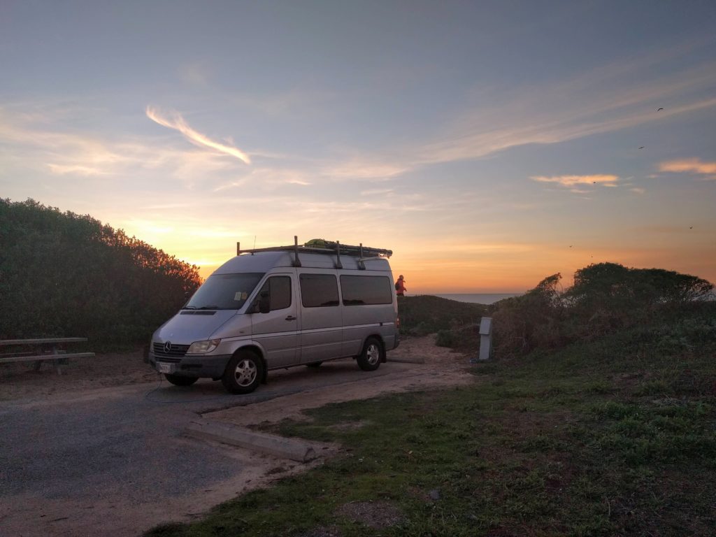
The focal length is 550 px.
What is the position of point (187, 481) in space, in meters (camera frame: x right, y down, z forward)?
(-1.69, 2.11, 5.44)

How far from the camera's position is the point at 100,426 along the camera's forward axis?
25.4 feet

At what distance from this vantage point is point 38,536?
13.8 feet

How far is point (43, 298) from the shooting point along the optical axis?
15336 millimetres

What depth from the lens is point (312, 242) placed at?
12945 millimetres

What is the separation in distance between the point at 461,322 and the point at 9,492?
54.5 feet

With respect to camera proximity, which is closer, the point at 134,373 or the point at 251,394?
the point at 251,394

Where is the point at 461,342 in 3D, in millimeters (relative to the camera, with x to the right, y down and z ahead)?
(3251, 2310, 17172)

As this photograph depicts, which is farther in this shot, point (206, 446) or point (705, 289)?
point (705, 289)

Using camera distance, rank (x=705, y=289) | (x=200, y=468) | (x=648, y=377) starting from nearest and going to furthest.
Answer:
(x=200, y=468), (x=648, y=377), (x=705, y=289)

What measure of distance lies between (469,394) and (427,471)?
170 inches

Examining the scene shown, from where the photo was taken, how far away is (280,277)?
36.3ft

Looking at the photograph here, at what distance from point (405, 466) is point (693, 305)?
1094 cm

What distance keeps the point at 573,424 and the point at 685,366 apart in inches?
137

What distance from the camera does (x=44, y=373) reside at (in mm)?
12656

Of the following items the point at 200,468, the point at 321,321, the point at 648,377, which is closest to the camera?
the point at 200,468

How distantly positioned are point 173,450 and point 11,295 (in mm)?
11129

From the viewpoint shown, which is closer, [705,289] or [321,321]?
[321,321]

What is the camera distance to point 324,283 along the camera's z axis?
12.1m

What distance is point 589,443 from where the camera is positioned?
5879 millimetres

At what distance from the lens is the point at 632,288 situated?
14398mm

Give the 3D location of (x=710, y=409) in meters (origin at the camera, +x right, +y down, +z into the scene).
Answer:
(4.19, 1.68, 6.53)

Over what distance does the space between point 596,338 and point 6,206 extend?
703 inches
